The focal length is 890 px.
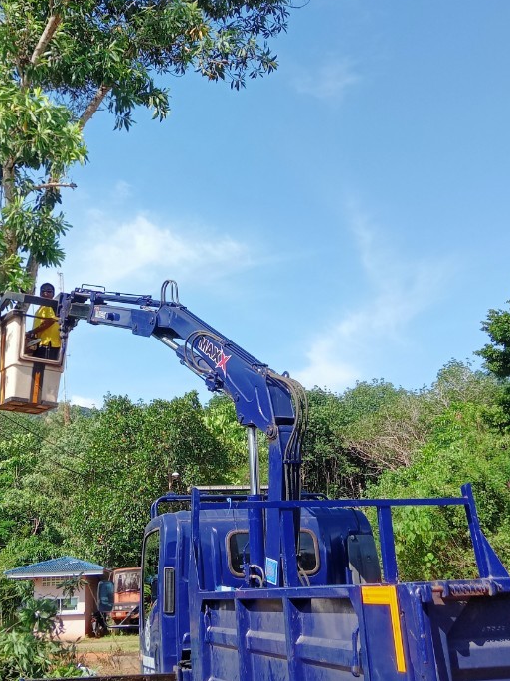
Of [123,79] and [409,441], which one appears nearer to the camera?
[123,79]

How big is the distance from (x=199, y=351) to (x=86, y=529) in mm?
22137

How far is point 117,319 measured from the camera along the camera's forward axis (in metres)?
9.75

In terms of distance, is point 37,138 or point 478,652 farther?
point 37,138

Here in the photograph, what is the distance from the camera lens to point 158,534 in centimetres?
923

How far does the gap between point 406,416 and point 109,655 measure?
1750 cm

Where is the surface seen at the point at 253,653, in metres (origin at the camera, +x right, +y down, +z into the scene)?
(-0.03, 1.92, 5.72)

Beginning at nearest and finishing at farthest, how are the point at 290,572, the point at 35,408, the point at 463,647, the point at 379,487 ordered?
the point at 463,647 < the point at 290,572 < the point at 35,408 < the point at 379,487

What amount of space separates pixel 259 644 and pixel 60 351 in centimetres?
393

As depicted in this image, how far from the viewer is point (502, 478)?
2100 centimetres

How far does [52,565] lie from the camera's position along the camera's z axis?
29966 millimetres

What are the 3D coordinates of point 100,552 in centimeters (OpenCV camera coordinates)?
(-520, 705, 3012)

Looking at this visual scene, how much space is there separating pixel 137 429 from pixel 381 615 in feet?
86.0

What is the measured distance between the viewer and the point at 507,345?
2097 cm

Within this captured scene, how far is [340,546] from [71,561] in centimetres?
2380

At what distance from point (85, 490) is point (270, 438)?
2311cm

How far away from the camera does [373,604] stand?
12.6 feet

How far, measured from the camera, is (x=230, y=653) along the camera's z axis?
6290mm

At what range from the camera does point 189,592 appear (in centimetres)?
785

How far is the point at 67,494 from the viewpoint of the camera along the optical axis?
36.2 m

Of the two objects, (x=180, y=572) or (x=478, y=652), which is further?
(x=180, y=572)

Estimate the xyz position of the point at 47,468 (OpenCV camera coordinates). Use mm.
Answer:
(-9071, 5550, 38564)

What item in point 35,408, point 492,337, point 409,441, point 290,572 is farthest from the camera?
point 409,441
